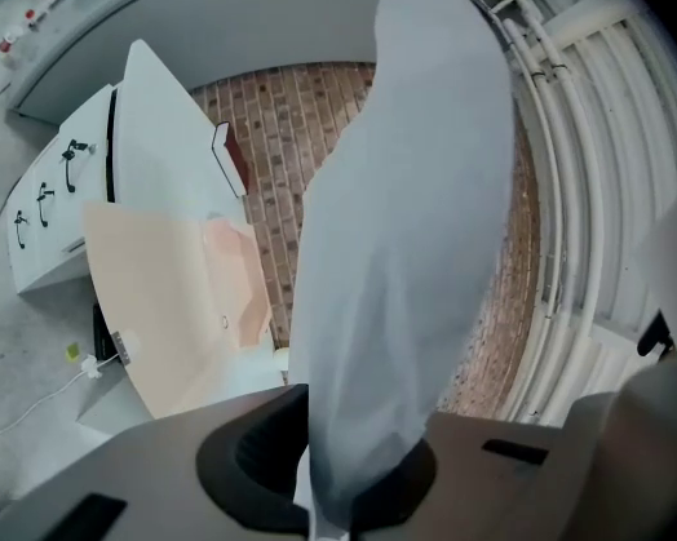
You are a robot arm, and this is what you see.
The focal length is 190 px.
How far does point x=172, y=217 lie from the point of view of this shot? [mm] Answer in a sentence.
The z-distance from the camera to point x=172, y=217 is 278 mm.
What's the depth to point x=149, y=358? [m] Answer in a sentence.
The distance from the camera to point x=149, y=358 is 0.17 m.
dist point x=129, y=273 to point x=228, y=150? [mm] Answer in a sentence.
The distance separating point x=129, y=273 and point x=228, y=150 is roughly 536 mm.
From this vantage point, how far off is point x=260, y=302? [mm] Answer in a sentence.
From the viewpoint of this photo, point x=260, y=302 is 655 mm away.
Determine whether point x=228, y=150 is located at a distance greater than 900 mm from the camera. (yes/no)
no
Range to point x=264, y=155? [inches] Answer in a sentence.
The range from the camera to point x=264, y=155 is 31 in.
